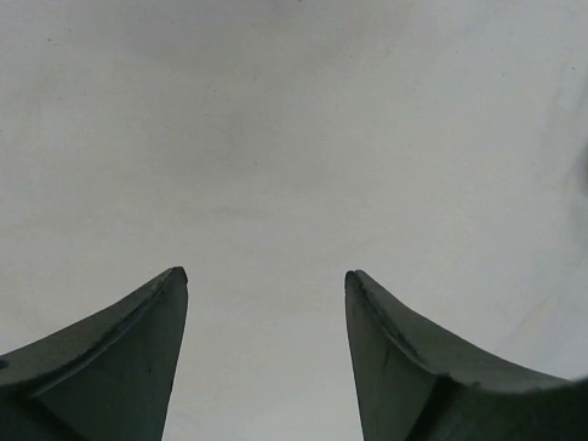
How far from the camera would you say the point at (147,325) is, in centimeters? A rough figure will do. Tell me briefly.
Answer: Measured from the camera, the point at (147,325) is 11 cm away.
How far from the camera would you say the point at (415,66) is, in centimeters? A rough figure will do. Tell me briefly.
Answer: Measured from the camera, the point at (415,66) is 23 cm away.
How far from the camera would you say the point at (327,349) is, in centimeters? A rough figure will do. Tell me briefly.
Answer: Measured from the camera, the point at (327,349) is 36 cm away.
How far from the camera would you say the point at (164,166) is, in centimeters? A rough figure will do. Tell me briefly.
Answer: Measured from the camera, the point at (164,166) is 24 cm away.
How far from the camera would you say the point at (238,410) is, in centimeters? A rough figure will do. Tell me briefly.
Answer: Measured from the camera, the point at (238,410) is 38 cm away.
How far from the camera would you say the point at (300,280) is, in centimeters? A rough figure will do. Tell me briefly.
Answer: Measured from the camera, the point at (300,280) is 31 cm away.
